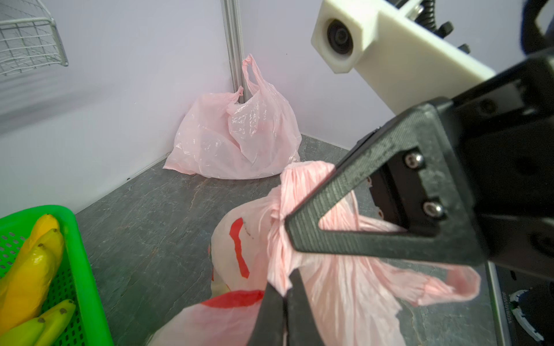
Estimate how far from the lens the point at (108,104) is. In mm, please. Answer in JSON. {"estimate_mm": 417}
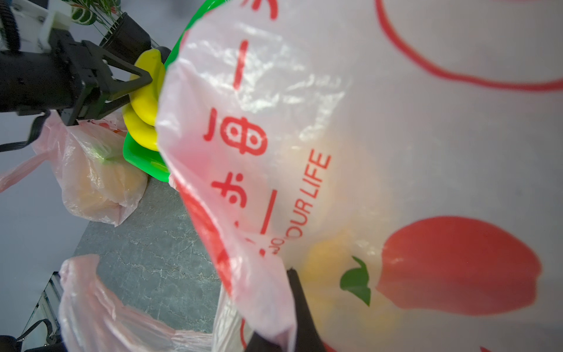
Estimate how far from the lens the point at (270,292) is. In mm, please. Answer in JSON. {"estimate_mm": 70}
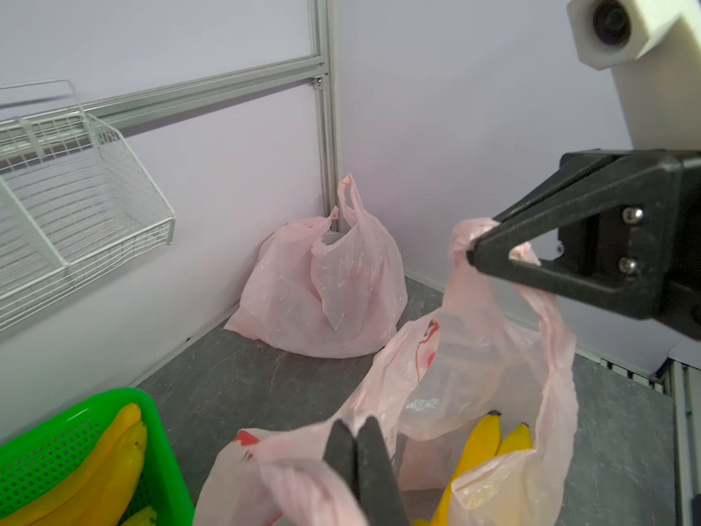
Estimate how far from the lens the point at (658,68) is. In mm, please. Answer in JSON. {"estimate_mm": 118}
